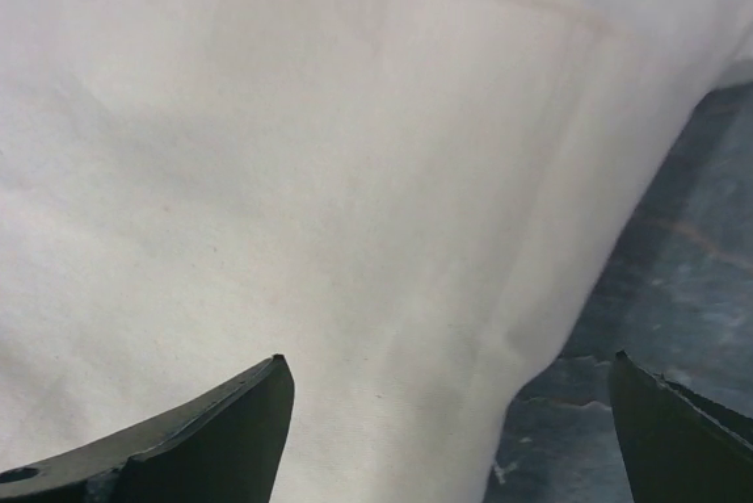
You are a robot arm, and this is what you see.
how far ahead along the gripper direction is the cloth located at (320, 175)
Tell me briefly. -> 11.1 cm or so.
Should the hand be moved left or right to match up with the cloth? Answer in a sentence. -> I'm going with left.
